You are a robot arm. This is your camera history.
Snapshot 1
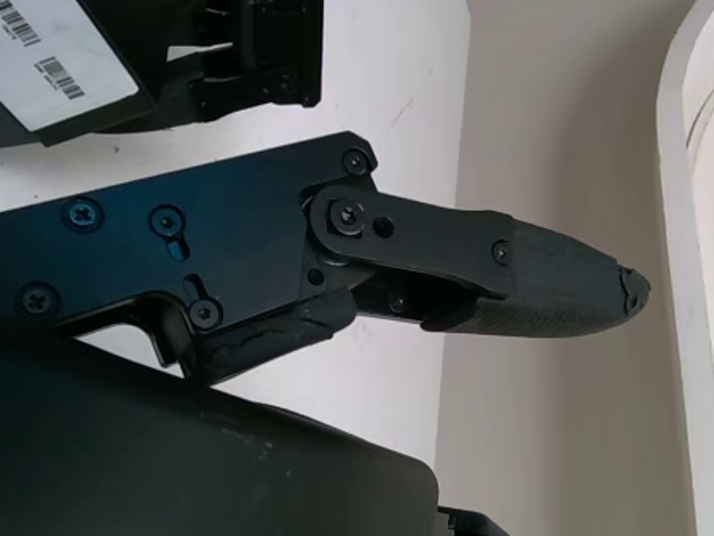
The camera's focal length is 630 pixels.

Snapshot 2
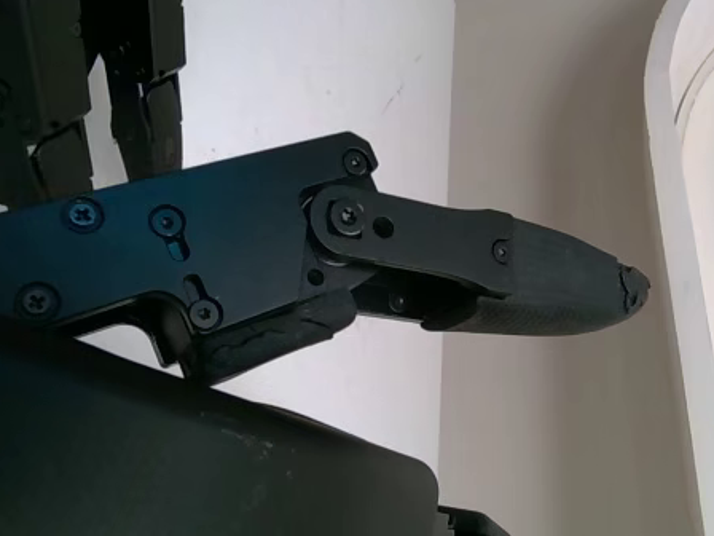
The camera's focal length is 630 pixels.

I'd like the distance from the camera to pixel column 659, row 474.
26.6 inches
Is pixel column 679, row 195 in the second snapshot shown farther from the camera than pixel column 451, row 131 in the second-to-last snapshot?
nope
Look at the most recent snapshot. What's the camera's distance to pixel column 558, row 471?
28.4 inches
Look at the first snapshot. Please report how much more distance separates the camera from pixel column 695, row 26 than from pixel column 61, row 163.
19.2 inches
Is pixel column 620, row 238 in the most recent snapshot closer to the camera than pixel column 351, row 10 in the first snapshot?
nope
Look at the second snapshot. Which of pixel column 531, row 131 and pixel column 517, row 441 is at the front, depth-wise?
pixel column 517, row 441
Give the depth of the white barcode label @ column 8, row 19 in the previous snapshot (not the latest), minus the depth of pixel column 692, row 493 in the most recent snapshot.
-16.3 inches
